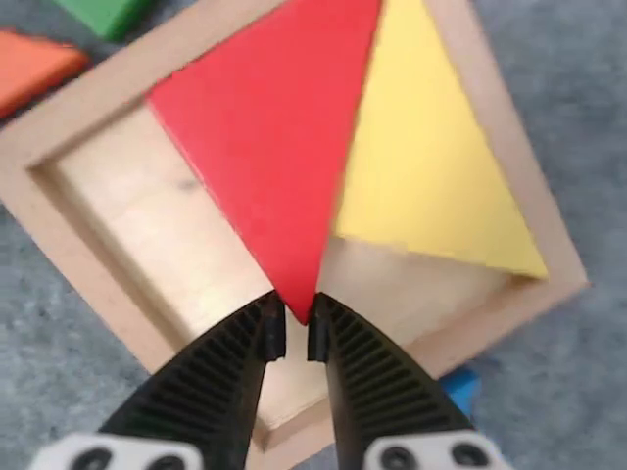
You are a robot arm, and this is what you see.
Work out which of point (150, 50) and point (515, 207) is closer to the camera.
Point (150, 50)

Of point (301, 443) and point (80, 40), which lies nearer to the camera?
Point (80, 40)

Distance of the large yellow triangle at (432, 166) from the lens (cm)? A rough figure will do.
Around 13 cm

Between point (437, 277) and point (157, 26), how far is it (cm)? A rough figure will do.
Around 11 cm

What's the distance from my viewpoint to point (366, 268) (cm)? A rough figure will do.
Around 14 cm

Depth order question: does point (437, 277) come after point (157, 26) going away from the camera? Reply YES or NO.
YES

